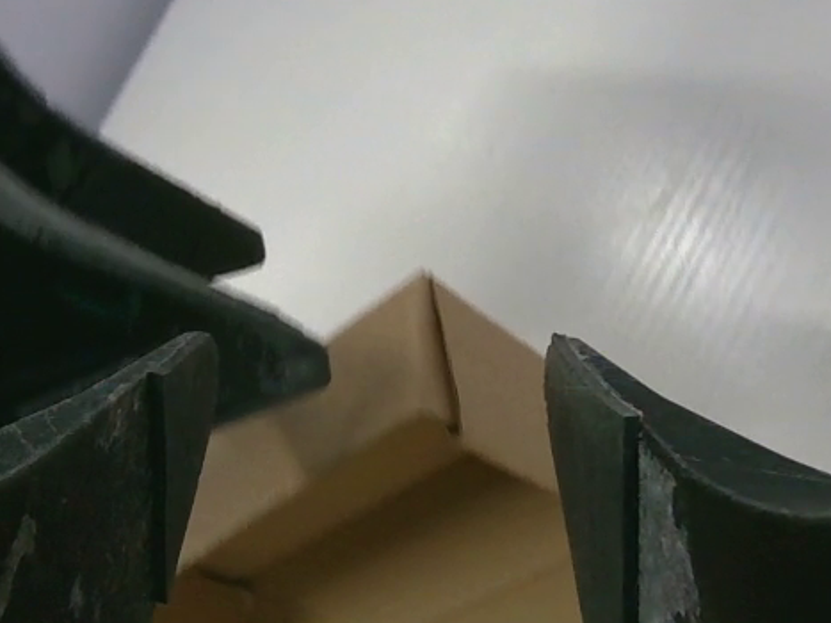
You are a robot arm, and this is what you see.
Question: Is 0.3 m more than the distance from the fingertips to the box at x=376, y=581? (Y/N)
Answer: Y

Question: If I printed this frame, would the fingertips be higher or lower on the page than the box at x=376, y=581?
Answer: higher

